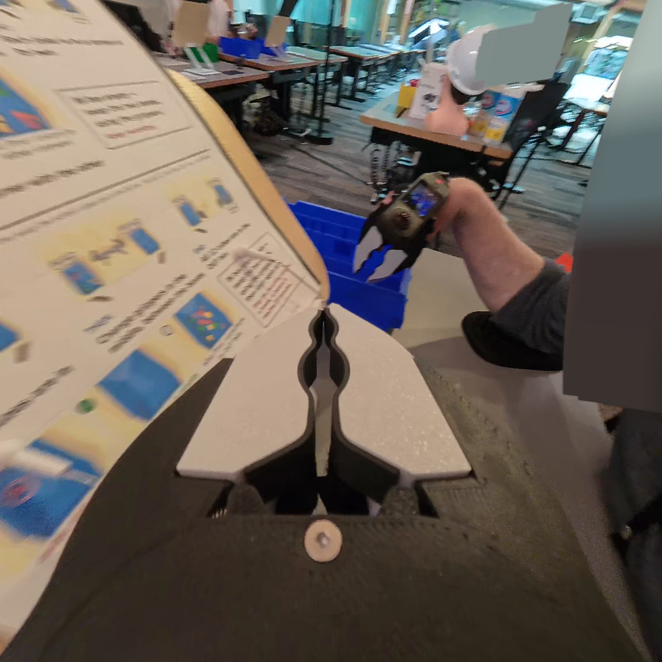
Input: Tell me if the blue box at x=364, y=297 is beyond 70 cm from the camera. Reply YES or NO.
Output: NO
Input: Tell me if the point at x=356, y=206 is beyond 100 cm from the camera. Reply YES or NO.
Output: YES
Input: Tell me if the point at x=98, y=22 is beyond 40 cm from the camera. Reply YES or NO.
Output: NO
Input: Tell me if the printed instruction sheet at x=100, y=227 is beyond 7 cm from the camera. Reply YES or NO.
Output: YES
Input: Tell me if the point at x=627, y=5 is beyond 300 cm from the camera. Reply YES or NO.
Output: YES
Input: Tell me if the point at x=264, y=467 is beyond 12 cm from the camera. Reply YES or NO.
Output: NO
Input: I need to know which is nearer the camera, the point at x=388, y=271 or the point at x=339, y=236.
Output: the point at x=388, y=271
